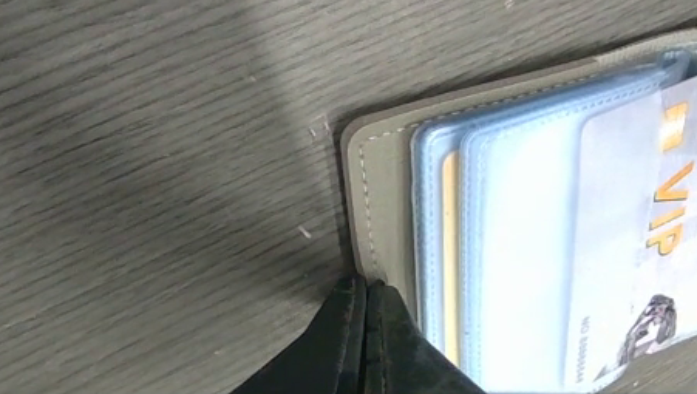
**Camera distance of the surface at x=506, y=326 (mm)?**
Approximately 160 mm

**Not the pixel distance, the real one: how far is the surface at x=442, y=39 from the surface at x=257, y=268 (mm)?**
Approximately 59 mm

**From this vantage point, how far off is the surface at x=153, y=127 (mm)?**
Approximately 116 mm

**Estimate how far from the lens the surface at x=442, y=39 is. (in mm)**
Approximately 129 mm

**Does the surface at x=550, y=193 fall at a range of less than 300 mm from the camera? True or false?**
True

